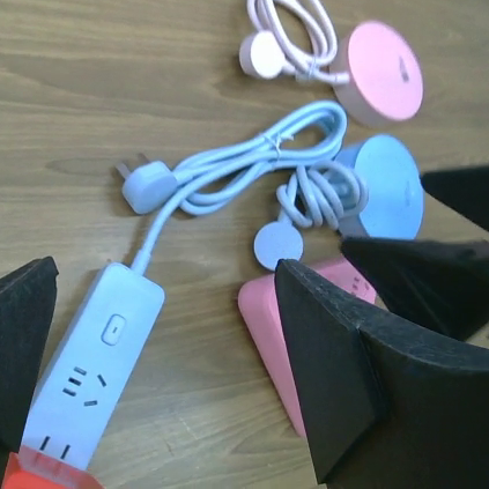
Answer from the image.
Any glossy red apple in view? nope
